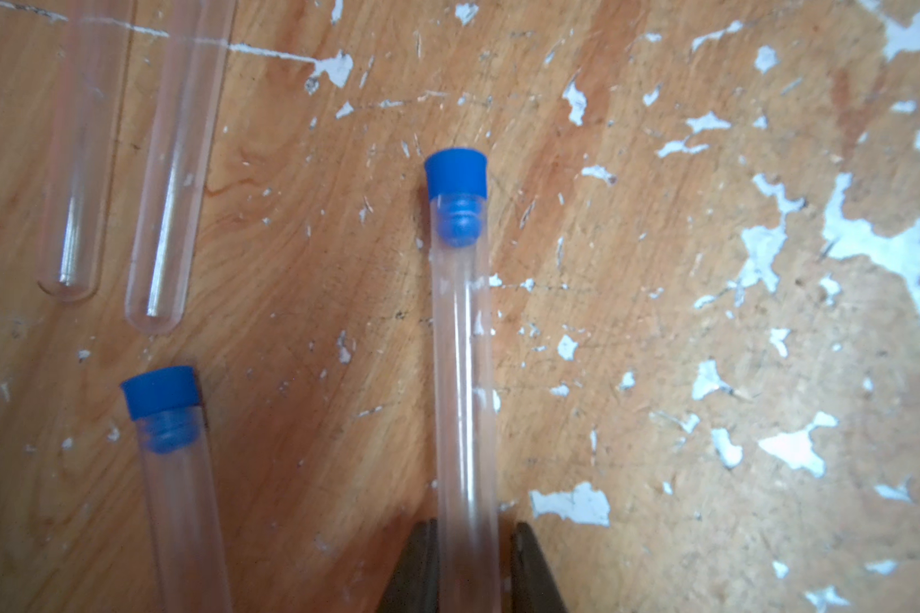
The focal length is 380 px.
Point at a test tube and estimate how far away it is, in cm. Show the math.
Location: (162, 392)
Opposite edges: (151, 531), (218, 519)
Span in the image = √((218 - 151)² + (531 - 519)²) = 68 px
Actual span ≈ 2.0 cm
Depth = focal length × actual span / span in the image = 380 × 2.0 / 68 = 11.2 cm
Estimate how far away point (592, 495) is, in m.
0.096
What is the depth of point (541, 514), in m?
0.097
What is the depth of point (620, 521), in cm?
9.4
